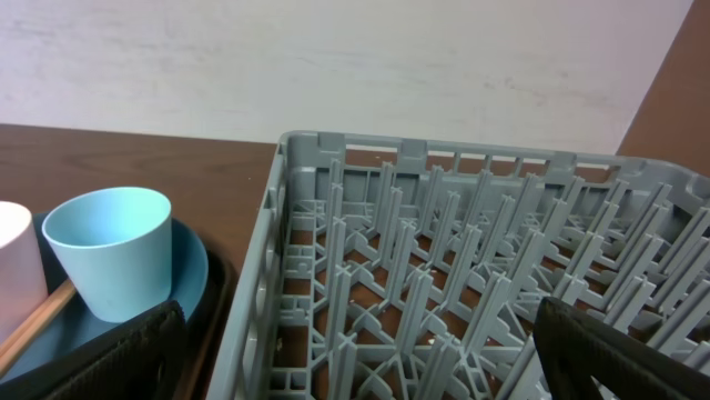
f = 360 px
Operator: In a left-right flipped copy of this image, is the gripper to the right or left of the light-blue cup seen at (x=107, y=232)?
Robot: left
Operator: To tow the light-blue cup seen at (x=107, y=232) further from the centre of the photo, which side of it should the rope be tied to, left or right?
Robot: left
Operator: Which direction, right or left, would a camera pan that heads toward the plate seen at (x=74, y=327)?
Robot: left
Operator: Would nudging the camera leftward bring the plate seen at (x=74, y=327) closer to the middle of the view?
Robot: yes
